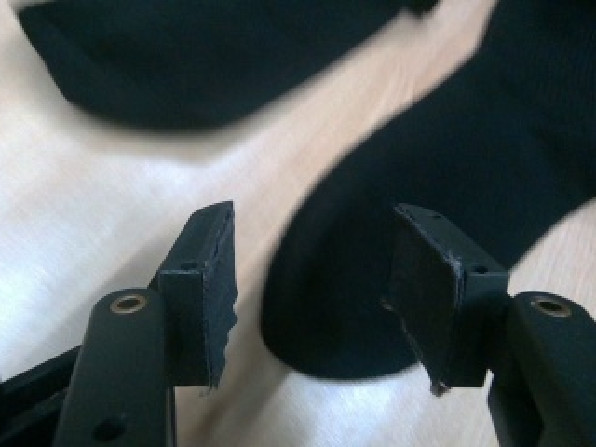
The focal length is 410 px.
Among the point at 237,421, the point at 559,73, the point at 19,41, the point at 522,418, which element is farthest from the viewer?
the point at 559,73

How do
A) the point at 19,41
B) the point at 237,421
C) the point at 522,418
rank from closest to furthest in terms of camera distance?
the point at 522,418 < the point at 237,421 < the point at 19,41

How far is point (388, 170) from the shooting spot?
0.526 ft

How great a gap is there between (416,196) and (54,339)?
13.1 centimetres

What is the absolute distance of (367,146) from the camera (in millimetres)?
163

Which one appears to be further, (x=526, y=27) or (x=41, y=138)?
(x=526, y=27)

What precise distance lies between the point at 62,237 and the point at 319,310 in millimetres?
82

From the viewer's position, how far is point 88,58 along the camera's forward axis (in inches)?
5.30

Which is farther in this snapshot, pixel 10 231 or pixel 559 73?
pixel 559 73

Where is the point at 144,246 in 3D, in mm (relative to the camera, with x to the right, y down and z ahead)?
(-48, 7, 123)

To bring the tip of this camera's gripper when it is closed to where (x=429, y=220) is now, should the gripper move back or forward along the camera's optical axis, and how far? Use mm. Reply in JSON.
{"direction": "back", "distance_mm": 18}

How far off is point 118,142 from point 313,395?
10.3 cm

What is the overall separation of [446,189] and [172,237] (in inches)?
4.24

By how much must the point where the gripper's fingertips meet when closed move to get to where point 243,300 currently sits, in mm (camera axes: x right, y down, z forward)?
(-21, 17, 12)

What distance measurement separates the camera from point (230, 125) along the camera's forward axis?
14.8 centimetres

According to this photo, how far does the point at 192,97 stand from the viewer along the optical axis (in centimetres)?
14.6

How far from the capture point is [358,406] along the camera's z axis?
0.406ft

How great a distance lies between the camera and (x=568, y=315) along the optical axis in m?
0.068

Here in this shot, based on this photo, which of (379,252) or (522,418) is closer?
(522,418)

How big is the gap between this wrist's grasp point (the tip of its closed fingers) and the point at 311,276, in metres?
0.023

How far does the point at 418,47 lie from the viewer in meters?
0.195

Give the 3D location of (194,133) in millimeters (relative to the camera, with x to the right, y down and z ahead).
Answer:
(-37, -32, 143)

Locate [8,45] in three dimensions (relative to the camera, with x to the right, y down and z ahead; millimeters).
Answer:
(-101, -62, 135)

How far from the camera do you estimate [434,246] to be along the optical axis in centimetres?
8.4

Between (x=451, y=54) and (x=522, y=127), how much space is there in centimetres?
4.9

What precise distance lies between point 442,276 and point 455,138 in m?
0.114

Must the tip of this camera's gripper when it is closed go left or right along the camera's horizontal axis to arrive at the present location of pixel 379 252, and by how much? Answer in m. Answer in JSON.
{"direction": "right", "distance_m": 0.025}
